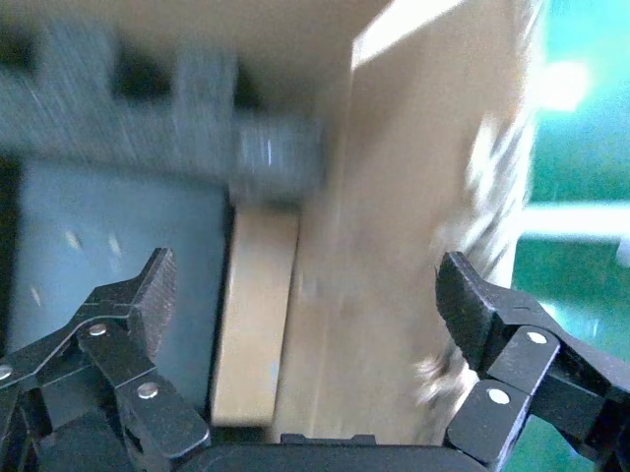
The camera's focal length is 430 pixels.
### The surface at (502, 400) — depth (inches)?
3.3 in

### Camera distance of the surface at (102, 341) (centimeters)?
9.3 cm

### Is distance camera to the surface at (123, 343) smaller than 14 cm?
yep

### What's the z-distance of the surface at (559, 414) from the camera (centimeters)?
10.1 cm

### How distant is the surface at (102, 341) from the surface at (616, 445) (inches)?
4.4 in

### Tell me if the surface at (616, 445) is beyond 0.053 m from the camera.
yep

